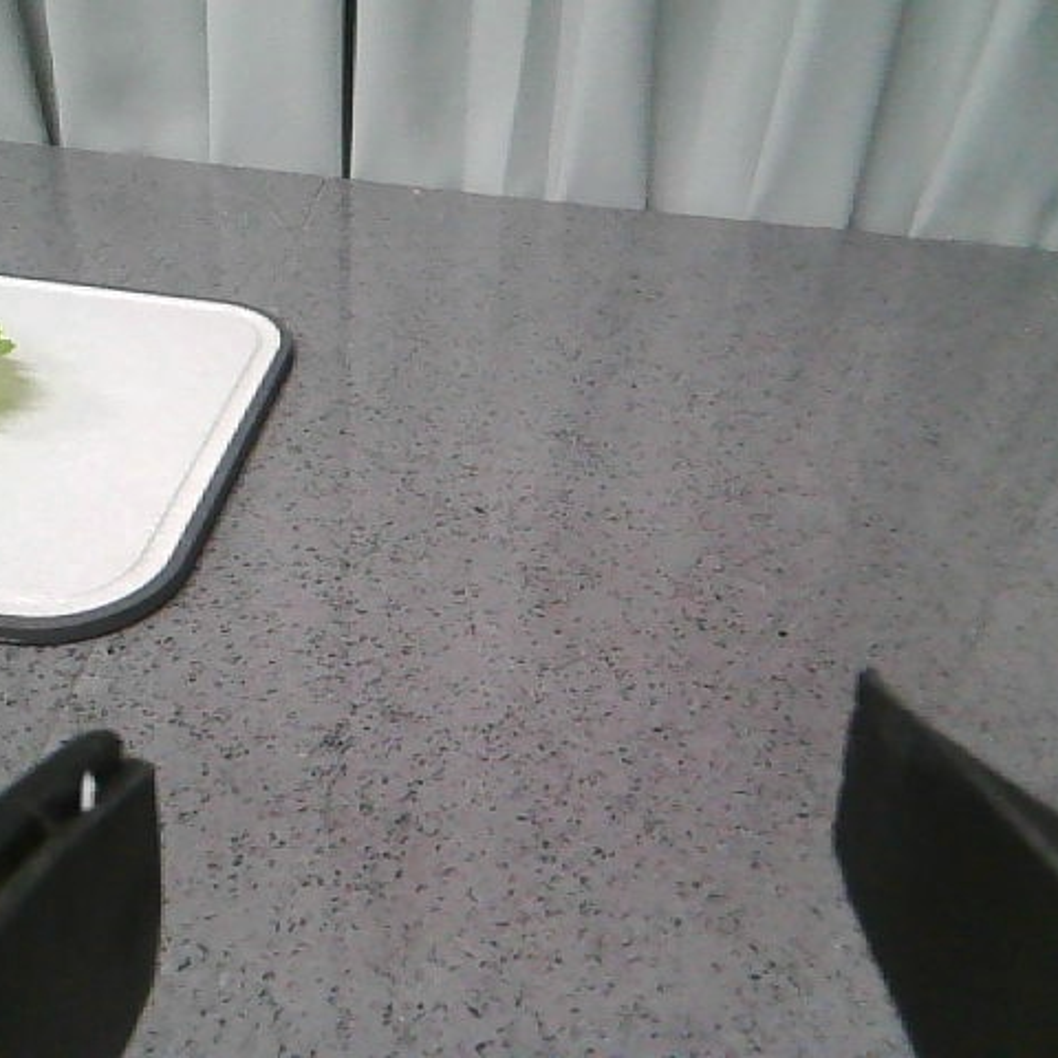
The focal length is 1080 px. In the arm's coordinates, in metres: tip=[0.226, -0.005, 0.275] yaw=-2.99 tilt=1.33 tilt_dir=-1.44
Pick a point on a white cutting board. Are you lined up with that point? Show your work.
White cutting board: at (62, 497)
Going straight down, the gripper lands: below the image
Error right in the image: about -0.151 m
Error up in the image: about 0.264 m
Image right, in the arm's axes = (cos(yaw), sin(yaw)) = (cos(-2.99), sin(-2.99)) = (-0.989, -0.151)
Image up, in the arm's axes = (-sin(yaw), cos(yaw)) = (0.151, -0.989)
Move = error right * image right + error up * image up = -0.151 * (-0.989, -0.151) + 0.264 * (0.151, -0.989) = (0.189, -0.238) m
New position = tip + move = (0.226, -0.005) + (0.189, -0.238) = (0.415, -0.243) m
Distance to move = sqrt(0.189^2 + (-0.238)^2) = 0.304 m
Lined up (within 0.02 m)? 0.304 >= 0.02, so no
